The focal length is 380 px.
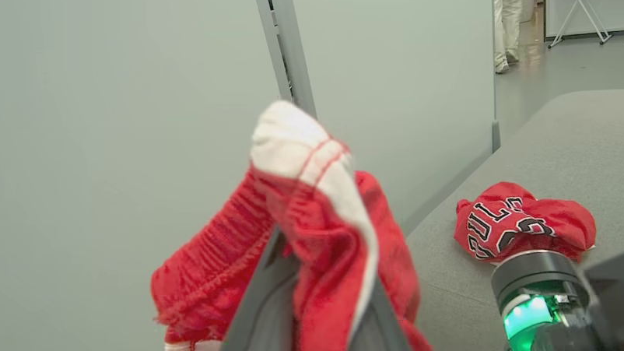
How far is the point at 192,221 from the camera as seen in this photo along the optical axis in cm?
70.0

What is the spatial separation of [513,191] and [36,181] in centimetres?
74.0

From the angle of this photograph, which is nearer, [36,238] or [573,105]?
[36,238]

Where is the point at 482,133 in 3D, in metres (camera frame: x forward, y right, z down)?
(1.389, 0.618, -0.151)

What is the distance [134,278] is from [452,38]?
3.513 feet

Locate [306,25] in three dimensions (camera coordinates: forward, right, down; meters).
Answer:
(0.795, -0.010, -0.302)

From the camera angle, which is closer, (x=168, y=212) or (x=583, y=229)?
(x=583, y=229)

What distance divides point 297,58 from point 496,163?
0.527 m

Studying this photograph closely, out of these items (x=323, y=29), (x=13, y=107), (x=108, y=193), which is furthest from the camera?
(x=323, y=29)

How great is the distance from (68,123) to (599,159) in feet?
3.254

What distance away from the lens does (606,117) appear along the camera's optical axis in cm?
97.5

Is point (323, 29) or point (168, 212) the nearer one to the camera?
point (168, 212)

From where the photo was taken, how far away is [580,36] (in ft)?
10.901

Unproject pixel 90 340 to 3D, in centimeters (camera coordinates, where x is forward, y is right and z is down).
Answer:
(59.4, -37.2, 27.6)

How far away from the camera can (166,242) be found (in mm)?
670

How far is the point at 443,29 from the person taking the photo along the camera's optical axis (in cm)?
112.9

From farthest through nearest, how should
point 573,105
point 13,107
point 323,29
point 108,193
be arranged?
1. point 573,105
2. point 323,29
3. point 108,193
4. point 13,107

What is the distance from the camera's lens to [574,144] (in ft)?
2.926

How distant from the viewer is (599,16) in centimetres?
316.4

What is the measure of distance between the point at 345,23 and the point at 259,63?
24.2 cm

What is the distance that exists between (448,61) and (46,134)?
3.447ft

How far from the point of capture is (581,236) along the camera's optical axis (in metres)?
0.537

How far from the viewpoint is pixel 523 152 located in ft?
3.032
